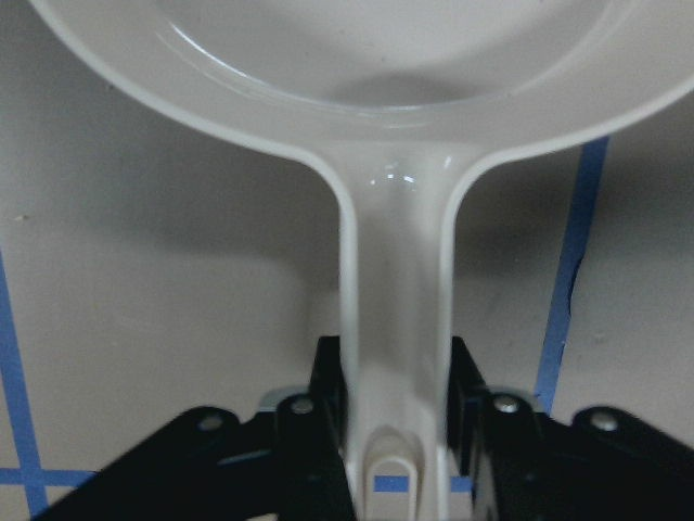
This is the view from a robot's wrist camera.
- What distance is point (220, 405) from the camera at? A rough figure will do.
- 22cm
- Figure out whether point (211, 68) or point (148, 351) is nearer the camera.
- point (211, 68)
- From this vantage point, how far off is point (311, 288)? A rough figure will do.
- 21cm
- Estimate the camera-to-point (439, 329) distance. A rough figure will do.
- 15cm
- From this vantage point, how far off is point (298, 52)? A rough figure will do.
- 17cm
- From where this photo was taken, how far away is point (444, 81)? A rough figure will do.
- 18cm
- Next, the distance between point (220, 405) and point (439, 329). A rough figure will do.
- 12cm
